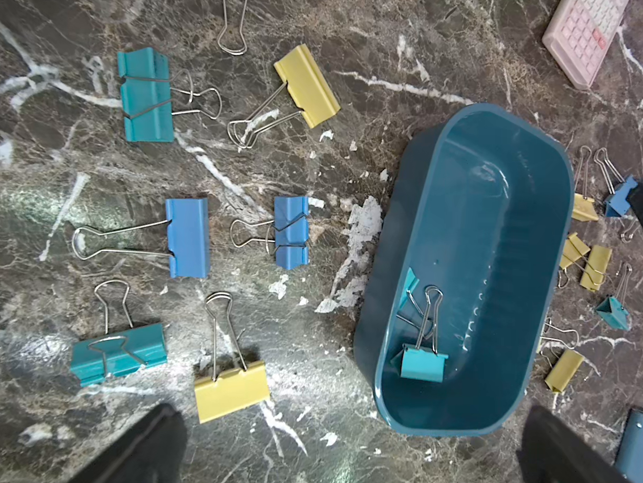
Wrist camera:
[request] How far is the box at (484, 214) in front of your fingers, counting only the gripper's forward direction?
[reply] 26.3 cm.
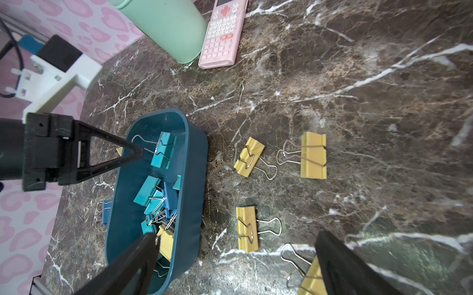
[request] How far is the pink calculator at (222, 36) in front of your fingers, counting only the gripper's forward direction?
[reply] 30.2 cm.
